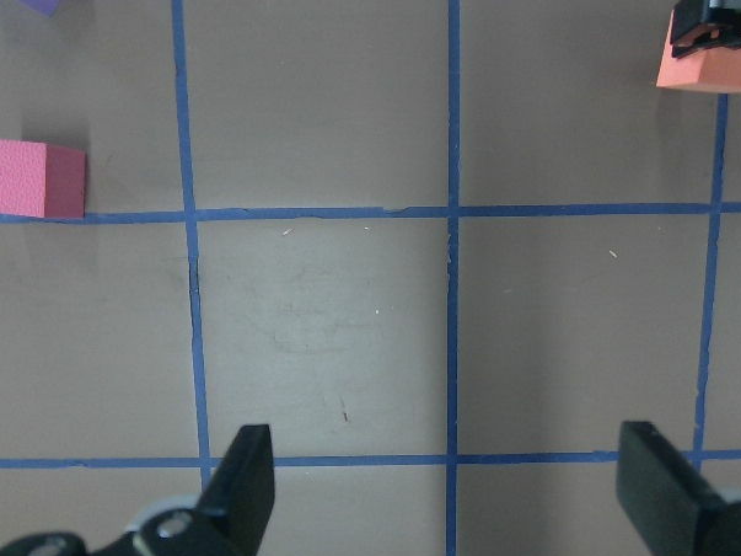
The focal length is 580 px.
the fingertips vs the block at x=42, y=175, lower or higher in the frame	Lower.
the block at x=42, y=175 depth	18 inches.
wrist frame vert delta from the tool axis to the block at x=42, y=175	3 inches up.
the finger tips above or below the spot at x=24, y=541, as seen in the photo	Above.
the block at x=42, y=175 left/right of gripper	Left.
